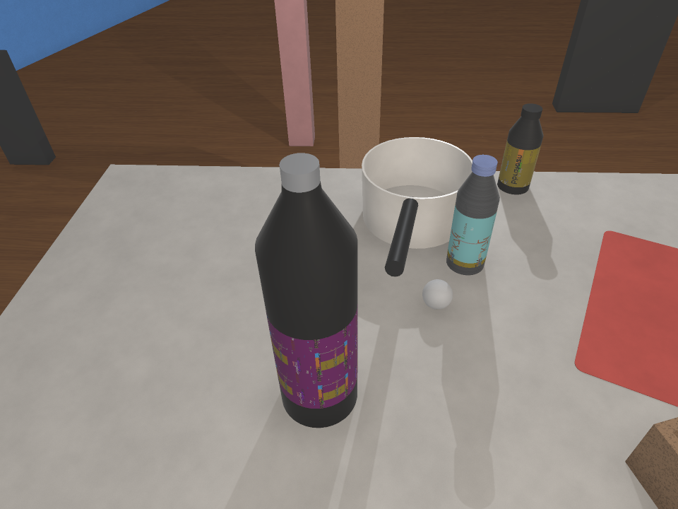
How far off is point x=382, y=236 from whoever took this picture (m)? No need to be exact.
Roughly 0.78 metres.
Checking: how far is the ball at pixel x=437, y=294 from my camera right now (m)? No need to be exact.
Roughly 0.65 metres.
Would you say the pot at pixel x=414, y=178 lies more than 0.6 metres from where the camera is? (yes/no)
Yes.
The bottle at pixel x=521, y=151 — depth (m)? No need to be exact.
Roughly 0.81 metres.
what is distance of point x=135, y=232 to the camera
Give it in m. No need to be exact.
Roughly 0.82 metres.
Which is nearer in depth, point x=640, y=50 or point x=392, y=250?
Point x=392, y=250.
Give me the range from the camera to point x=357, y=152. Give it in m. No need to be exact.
Roughly 1.85 metres.
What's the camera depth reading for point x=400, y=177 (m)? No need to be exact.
Roughly 0.88 metres.
